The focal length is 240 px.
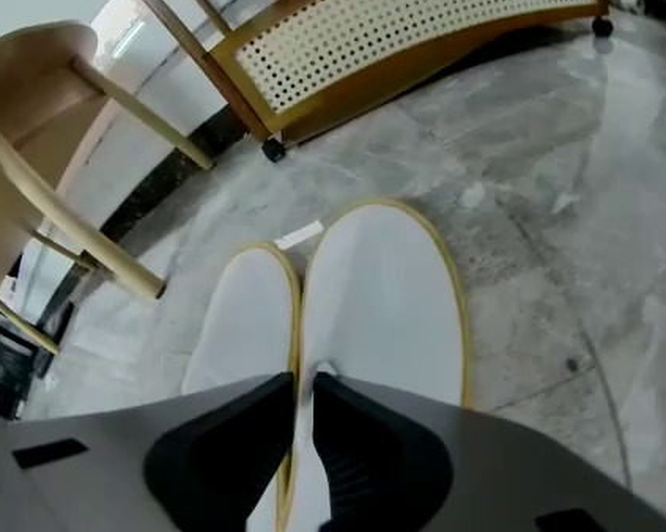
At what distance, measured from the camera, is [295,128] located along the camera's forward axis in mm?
326

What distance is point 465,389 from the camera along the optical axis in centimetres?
12.4

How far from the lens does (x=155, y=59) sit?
1.199 ft

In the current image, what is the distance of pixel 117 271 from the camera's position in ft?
0.889

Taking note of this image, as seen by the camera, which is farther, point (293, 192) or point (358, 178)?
point (293, 192)

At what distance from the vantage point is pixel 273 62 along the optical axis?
0.810ft

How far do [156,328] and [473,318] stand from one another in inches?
14.15

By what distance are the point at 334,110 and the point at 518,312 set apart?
334mm

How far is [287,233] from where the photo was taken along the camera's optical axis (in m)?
0.250

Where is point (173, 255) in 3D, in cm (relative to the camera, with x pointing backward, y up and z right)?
(-37.2, 1.8, -28.3)

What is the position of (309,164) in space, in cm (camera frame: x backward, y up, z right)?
(-31.4, 14.1, -3.1)

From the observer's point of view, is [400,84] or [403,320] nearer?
[403,320]

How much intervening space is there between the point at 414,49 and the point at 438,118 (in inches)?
4.49

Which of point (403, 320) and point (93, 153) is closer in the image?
point (403, 320)

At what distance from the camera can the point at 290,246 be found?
237mm

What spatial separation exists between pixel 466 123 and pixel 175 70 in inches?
25.37

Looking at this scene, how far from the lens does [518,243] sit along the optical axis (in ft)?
0.457

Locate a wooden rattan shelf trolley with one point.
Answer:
[414, 8]
